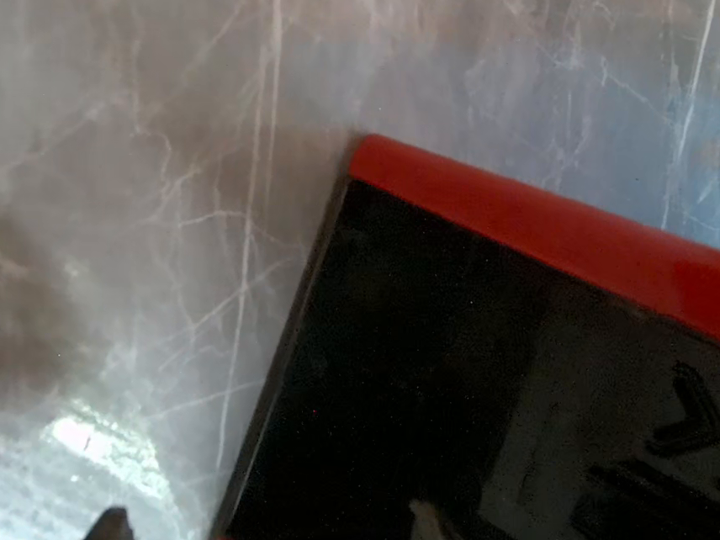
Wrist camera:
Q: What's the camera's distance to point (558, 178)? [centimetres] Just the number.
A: 20.3
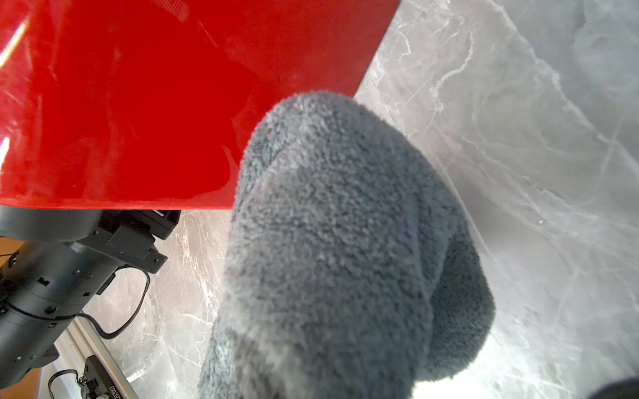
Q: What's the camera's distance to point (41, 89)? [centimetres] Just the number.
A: 7.3
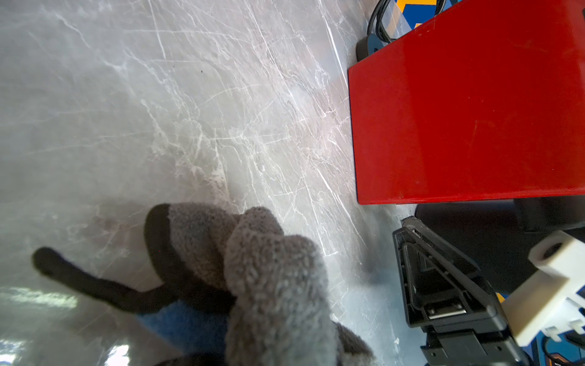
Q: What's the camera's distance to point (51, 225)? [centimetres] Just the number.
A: 10.7
